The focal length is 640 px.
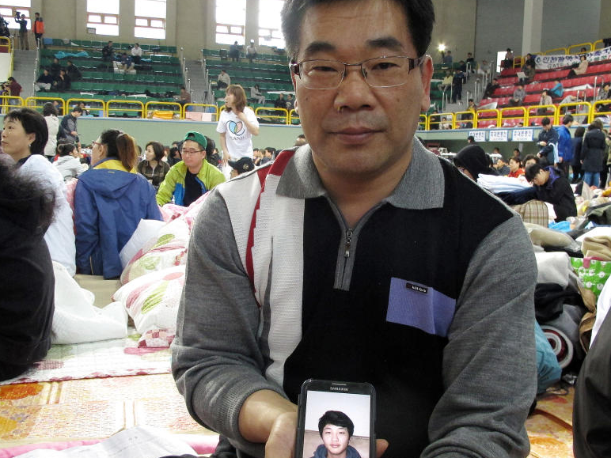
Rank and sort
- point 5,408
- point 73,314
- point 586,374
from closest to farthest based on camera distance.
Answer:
point 586,374 < point 5,408 < point 73,314

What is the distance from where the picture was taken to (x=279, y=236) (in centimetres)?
113

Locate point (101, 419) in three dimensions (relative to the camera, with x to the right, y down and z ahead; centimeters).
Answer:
(-68, 64, 213)

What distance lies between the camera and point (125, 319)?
3089 mm

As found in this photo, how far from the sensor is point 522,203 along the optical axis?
450cm

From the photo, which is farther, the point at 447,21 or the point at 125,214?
the point at 447,21

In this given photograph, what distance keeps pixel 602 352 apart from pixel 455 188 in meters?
0.49

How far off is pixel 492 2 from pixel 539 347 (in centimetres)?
2223

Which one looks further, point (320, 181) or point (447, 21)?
point (447, 21)

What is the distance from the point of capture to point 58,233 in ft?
12.7

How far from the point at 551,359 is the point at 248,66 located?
18.3 meters

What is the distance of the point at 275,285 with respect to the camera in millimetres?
1120

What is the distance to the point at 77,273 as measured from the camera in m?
4.20

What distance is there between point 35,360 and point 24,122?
5.57ft

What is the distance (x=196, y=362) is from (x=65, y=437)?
110 centimetres

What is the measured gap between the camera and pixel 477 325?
1.03 metres

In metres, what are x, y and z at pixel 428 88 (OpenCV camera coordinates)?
(0.22, -0.25, 1.14)

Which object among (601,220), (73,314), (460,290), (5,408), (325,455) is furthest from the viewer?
(601,220)

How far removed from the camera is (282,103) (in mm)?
16965

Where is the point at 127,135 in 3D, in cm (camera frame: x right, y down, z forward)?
(-124, -65, 445)

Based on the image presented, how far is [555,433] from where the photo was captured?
7.03 ft

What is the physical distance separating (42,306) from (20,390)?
312 millimetres

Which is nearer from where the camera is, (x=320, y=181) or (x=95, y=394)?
(x=320, y=181)
